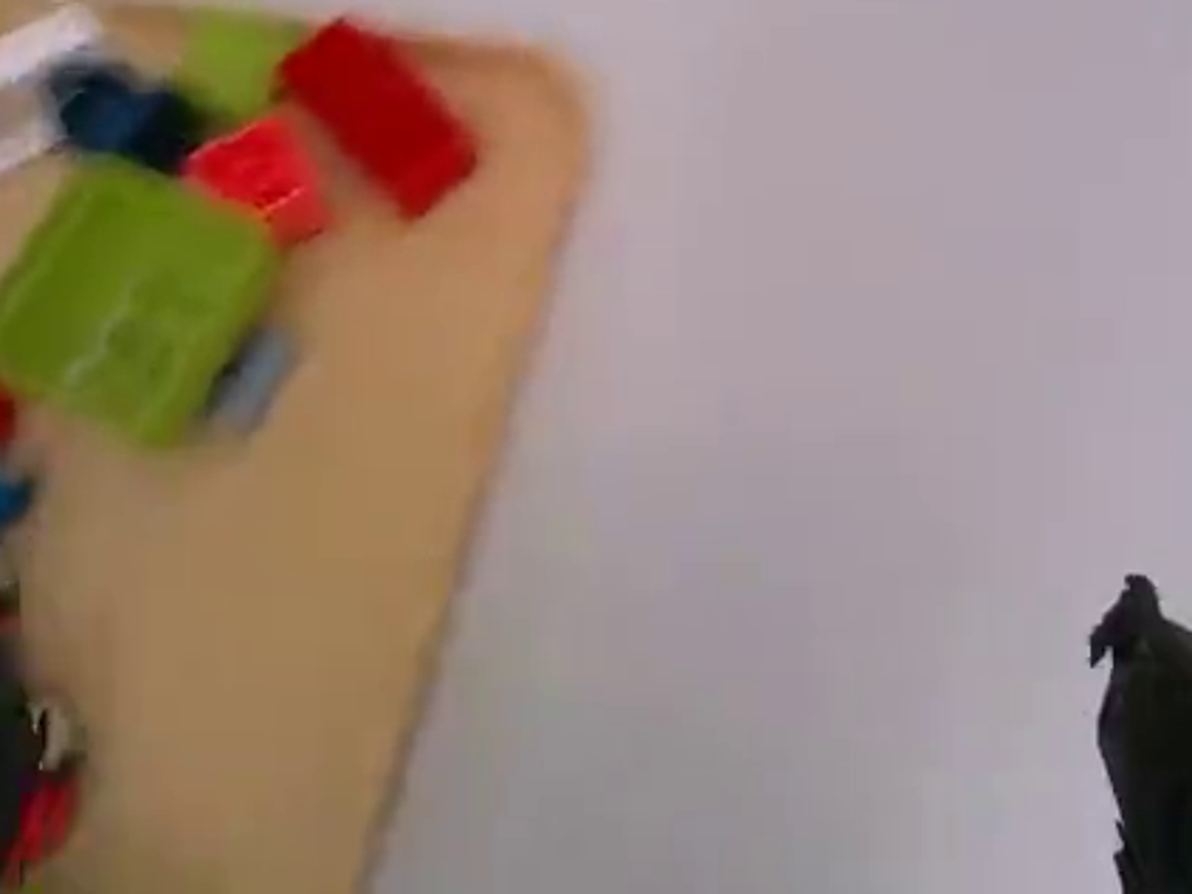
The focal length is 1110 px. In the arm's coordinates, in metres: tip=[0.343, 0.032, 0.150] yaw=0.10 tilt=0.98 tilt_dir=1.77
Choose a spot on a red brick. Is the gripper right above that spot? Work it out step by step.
Red brick: pixel (384, 117)
Going straight down, the gripper lands at: (692, 825)
Error right in the image ≈ -0.078 m
Error up in the image ≈ 0.189 m
Image right, in the arm's axes = (cos(yaw), sin(yaw)) = (cos(0.10), sin(0.10)) = (0.995, 0.100)
Image up, in the arm's axes = (-sin(yaw), cos(yaw)) = (-0.100, 0.995)
Move = error right × image right + error up × image up = -0.078 × (0.995, 0.100) + 0.189 × (-0.100, 0.995) = (-0.097, 0.180) m
Goal = tip + move = (0.343, 0.032) + (-0.097, 0.180) = (0.246, 0.212) m
Length of the move = √((-0.097)² + 0.180²) = 0.204 m
Lined up (within 0.02 m)? 0.204 ≥ 0.02, so no
